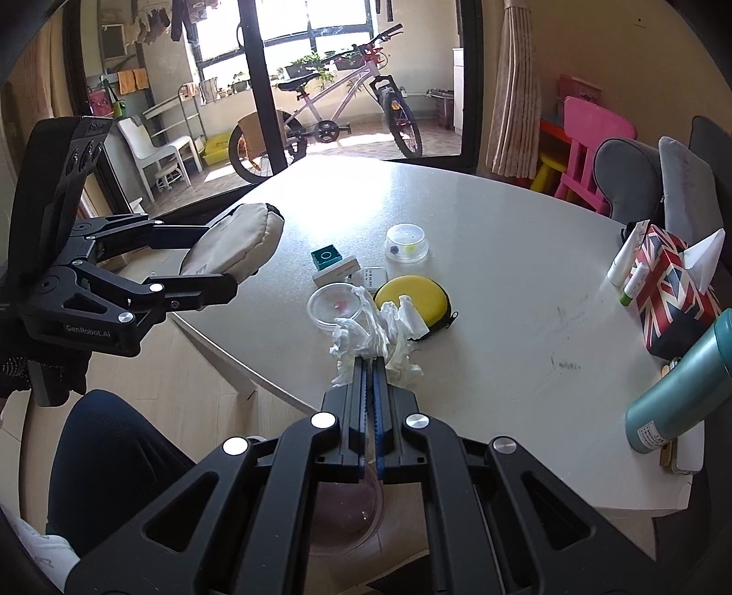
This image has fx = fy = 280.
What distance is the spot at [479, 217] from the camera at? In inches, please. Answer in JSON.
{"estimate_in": 16.6}
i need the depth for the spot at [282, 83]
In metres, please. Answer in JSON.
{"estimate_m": 1.236}
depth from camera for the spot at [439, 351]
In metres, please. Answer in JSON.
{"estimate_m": 0.267}
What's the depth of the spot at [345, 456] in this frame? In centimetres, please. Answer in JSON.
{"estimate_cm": 7.0}
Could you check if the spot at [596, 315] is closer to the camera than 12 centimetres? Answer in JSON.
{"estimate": false}
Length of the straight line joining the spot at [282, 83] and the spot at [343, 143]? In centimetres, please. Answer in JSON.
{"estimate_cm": 92.0}
